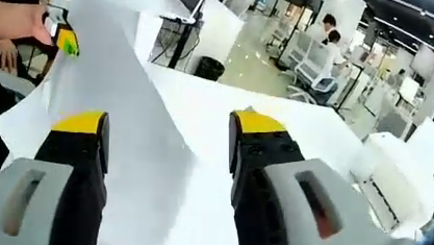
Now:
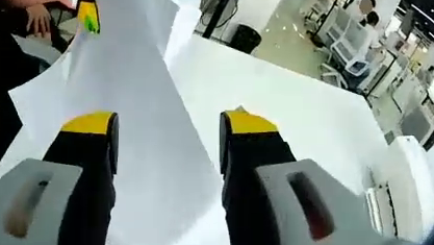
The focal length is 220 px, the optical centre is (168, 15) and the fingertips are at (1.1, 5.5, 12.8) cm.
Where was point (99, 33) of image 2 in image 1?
[78, 56]
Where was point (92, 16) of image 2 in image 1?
[71, 40]
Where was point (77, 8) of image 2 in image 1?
[56, 37]
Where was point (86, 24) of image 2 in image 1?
[66, 48]
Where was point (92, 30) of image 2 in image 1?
[71, 53]
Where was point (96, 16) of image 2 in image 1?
[75, 40]
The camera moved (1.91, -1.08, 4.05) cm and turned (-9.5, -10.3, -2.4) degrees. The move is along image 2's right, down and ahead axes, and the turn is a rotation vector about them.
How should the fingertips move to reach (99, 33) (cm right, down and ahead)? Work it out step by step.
Same point in image 1: (78, 56)
Lens distortion: too large to triangulate
Depth by eye: about 27.0 cm
Right of the camera: about -8.7 cm
Down from the camera: about 2.4 cm
From the fingertips = (right, down, depth) - fingertips = (-8.7, 2.4, 27.0) - (1.1, 5.5, 12.8) = (-9.8, -3.1, 14.2) cm
Would closing now pinch that exact spot? no
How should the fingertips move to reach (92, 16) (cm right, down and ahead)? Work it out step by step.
Same point in image 1: (71, 40)
Lens distortion: too large to triangulate
Depth by eye: about 27.5 cm
Right of the camera: about -9.9 cm
Down from the camera: about 0.1 cm
From the fingertips = (right, down, depth) - fingertips = (-9.9, 0.1, 27.5) - (1.1, 5.5, 12.8) = (-11.0, -5.4, 14.7) cm
Would closing now pinch that exact spot? no
